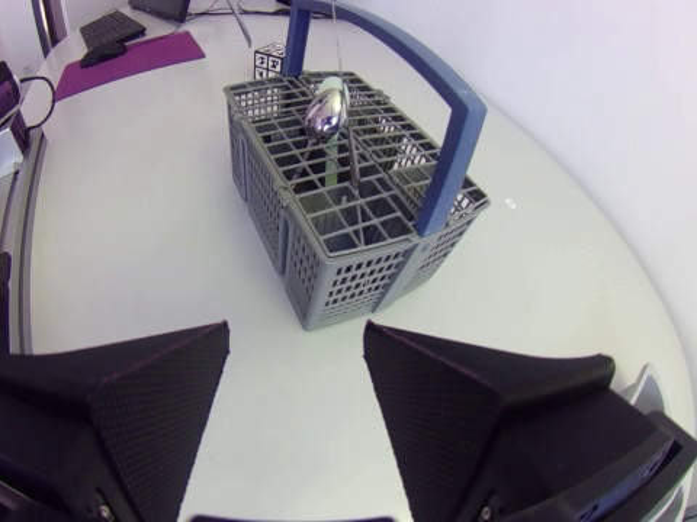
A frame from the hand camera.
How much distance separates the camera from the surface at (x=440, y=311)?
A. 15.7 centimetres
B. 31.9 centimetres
B
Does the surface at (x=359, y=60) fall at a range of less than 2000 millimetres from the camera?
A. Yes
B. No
A
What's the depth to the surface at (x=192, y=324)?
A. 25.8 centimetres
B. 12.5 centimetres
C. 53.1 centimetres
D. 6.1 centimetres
A
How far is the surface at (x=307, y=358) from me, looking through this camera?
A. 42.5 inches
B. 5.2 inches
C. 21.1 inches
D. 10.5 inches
D
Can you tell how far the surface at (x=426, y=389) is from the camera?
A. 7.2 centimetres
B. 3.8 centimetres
A
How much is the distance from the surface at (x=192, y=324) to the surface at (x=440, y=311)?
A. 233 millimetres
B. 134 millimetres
A
